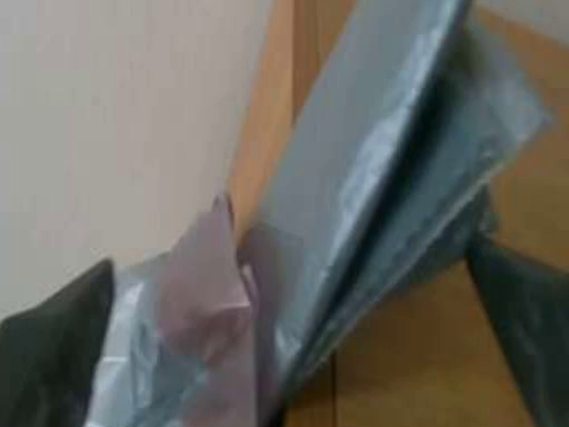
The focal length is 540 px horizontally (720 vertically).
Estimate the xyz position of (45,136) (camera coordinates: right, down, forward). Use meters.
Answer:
(-0.179, -0.044, 0.397)

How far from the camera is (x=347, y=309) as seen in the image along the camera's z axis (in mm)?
135

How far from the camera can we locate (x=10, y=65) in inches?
14.53

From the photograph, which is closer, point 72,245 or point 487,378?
point 487,378

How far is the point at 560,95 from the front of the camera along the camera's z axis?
0.31 metres

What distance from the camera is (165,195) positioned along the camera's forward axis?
1.390 ft

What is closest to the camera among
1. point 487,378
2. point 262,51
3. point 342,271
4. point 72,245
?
point 342,271

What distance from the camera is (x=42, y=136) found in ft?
1.30

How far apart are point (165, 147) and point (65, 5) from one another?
0.330 ft

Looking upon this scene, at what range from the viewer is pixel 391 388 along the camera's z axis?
152 mm

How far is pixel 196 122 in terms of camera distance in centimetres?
39.1

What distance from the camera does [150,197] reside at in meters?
0.42

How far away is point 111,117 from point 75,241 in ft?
0.35

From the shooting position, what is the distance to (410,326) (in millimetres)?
167

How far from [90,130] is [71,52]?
4.7cm

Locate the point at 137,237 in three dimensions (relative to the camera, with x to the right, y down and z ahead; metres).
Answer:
(-0.122, 0.015, 0.445)

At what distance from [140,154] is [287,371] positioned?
0.30 meters

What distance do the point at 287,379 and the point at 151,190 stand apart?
30.8 centimetres

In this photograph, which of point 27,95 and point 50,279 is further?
point 50,279

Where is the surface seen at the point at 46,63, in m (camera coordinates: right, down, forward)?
(-0.165, -0.078, 0.368)

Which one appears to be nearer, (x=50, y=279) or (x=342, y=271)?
(x=342, y=271)

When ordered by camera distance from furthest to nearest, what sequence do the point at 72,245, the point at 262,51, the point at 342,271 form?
the point at 72,245
the point at 262,51
the point at 342,271

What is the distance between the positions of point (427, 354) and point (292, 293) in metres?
0.05
